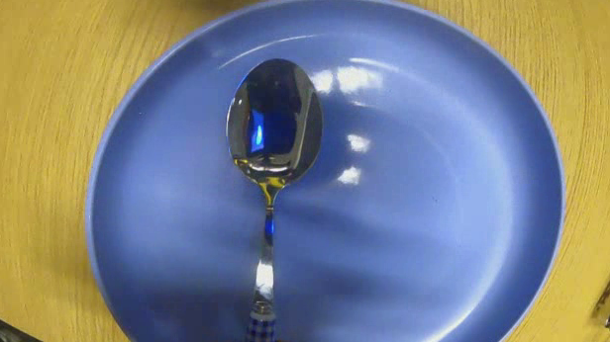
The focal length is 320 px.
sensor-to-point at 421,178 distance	14.2 cm.
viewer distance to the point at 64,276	13.4 cm.
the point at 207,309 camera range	12.7 cm.
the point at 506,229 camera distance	14.2 cm.
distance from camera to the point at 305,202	13.7 cm.
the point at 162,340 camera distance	11.4 cm.
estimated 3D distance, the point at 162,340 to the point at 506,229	17.8 cm.
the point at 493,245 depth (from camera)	14.4 cm.
